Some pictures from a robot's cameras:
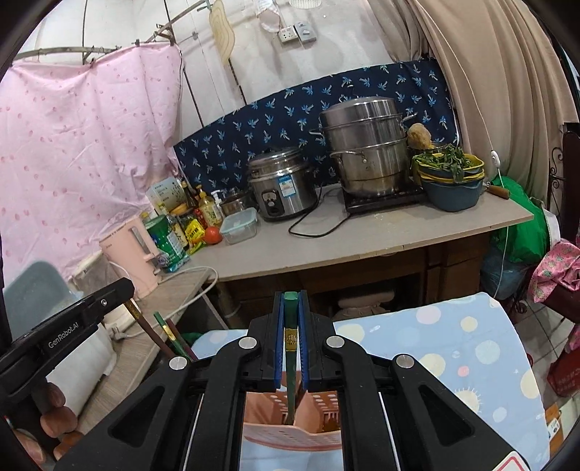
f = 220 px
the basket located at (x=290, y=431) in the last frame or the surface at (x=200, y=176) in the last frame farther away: The surface at (x=200, y=176) in the last frame.
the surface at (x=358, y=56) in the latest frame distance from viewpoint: 0.80 m.
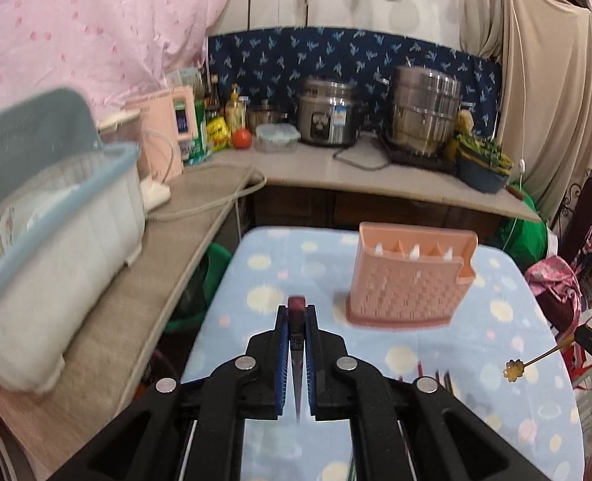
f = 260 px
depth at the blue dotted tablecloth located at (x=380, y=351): 0.34 m.
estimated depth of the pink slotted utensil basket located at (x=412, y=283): 0.32 m.
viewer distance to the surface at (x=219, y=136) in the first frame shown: 1.03 m.
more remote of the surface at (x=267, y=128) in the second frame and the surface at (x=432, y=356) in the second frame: The surface at (x=267, y=128) in the second frame.
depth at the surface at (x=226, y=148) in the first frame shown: 1.06 m.
